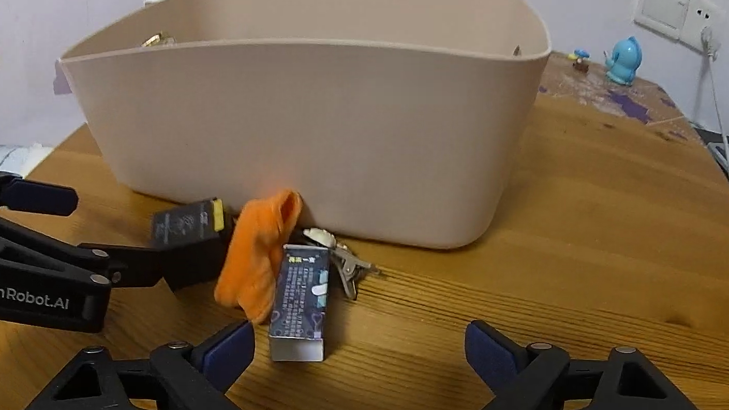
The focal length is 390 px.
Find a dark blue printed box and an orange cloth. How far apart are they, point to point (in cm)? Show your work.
Dark blue printed box: pixel (300, 307), depth: about 16.7 cm
Orange cloth: pixel (258, 256), depth: about 17.9 cm
Gap across the image: about 3.1 cm
Depth gap = 17.9 - 16.7 = 1.2 cm
Distance = sqrt(gap across the image^2 + depth gap^2) = sqrt(3.1^2 + 1.2^2) = 3.3 cm
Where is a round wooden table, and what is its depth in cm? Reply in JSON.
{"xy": [600, 265], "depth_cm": 21.3}
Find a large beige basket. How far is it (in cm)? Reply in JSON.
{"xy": [310, 131], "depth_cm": 16.3}
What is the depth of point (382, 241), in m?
0.227
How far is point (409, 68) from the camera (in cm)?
13.1
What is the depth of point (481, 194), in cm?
18.2
